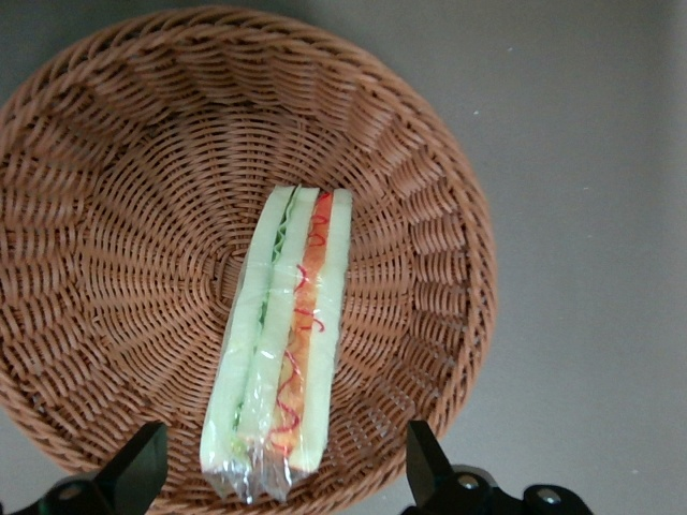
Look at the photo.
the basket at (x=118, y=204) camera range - 25.3 cm.
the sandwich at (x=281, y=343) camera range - 20.6 cm.
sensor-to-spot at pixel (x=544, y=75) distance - 26.2 cm.
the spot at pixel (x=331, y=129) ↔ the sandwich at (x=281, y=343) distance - 12.9 cm.
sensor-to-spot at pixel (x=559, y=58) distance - 26.1 cm.
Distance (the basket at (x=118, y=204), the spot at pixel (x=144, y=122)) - 5.2 cm.
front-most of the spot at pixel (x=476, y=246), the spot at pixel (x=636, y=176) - The spot at pixel (x=476, y=246).
